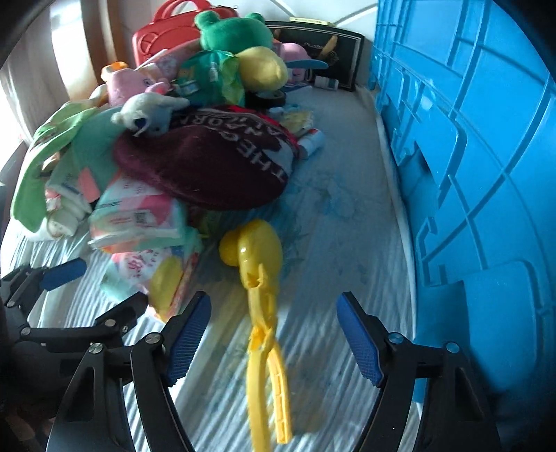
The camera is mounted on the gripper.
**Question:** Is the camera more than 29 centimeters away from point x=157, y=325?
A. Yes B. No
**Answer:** B

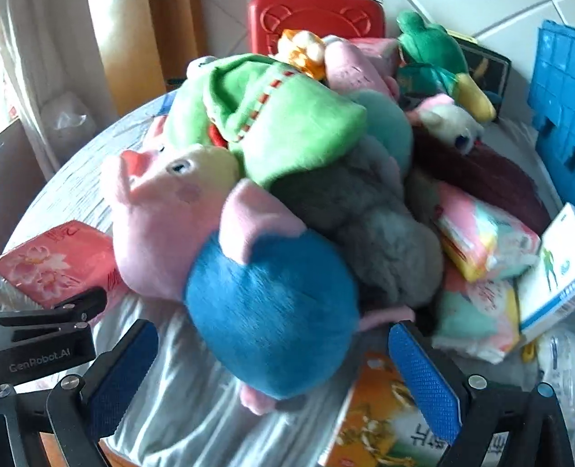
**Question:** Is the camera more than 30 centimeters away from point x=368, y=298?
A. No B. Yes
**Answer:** A

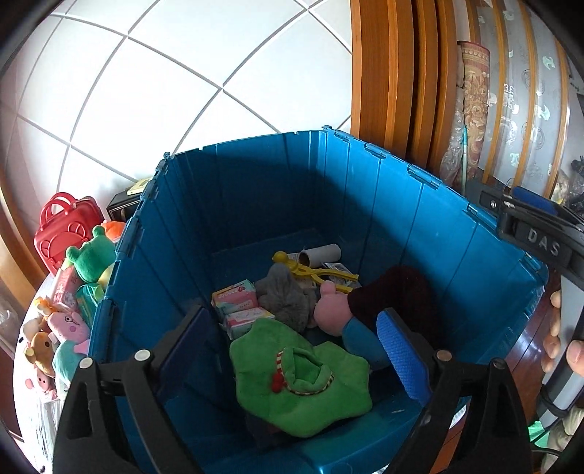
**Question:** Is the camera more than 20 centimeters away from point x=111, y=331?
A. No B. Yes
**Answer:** A

